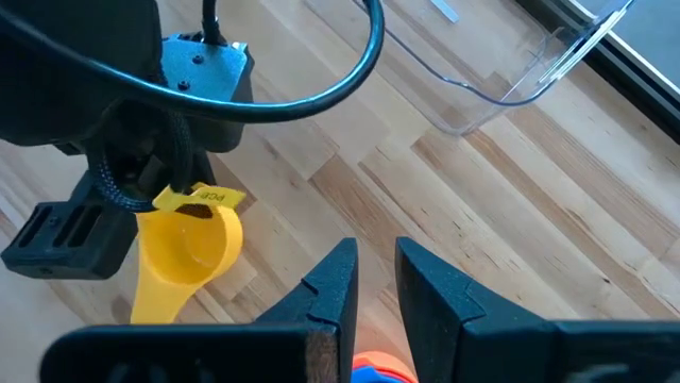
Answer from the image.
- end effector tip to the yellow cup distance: 23.5 cm.
